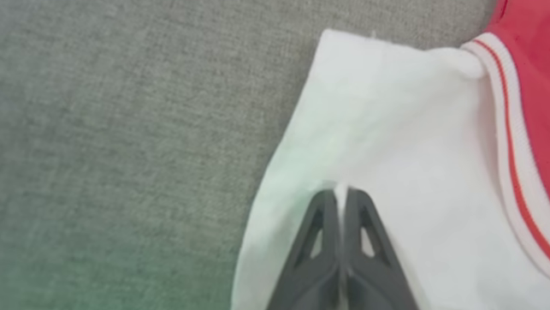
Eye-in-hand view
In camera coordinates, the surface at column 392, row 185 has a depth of 10.6 centimetres.
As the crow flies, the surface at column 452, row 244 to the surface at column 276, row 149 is 5.2 centimetres.
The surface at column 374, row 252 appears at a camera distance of 8.0 centimetres.
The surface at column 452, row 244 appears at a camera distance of 10.6 centimetres.
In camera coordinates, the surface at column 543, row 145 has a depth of 11.9 centimetres.
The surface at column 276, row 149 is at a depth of 10.7 centimetres.
